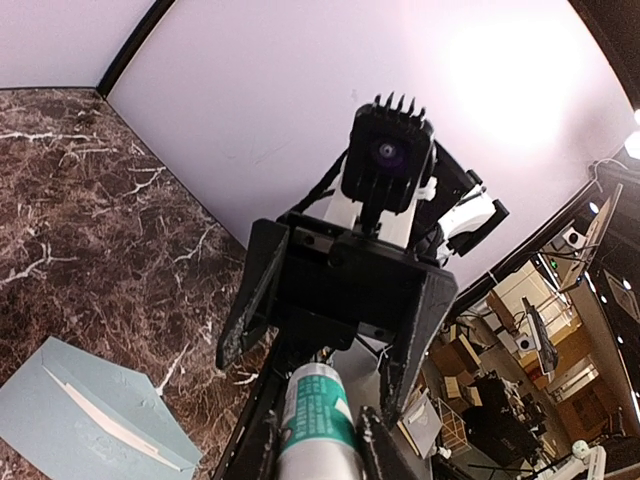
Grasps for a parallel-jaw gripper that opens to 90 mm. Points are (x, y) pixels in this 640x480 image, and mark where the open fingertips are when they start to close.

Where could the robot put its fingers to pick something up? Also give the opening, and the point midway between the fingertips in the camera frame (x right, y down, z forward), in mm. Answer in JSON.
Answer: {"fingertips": [[111, 418], [124, 360]], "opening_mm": 76, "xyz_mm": [-211, 160, 310]}

